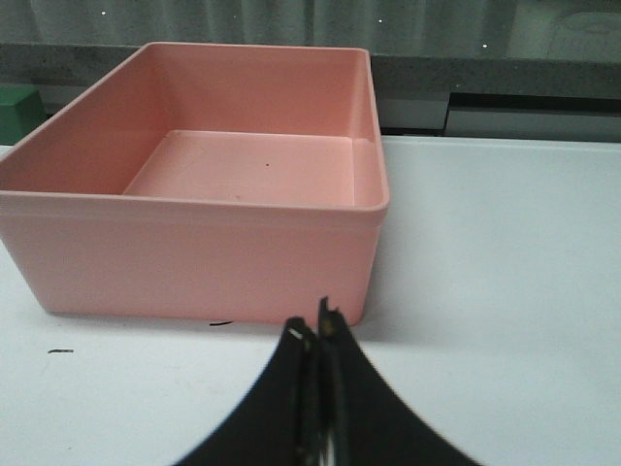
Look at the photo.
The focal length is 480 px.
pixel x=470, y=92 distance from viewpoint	0.53 m
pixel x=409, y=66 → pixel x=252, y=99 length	0.18 m
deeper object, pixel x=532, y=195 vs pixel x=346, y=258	pixel x=532, y=195
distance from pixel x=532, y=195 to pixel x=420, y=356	0.24 m
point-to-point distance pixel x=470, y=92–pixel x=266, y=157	0.24 m
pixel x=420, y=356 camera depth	0.30 m
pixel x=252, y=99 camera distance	0.54 m
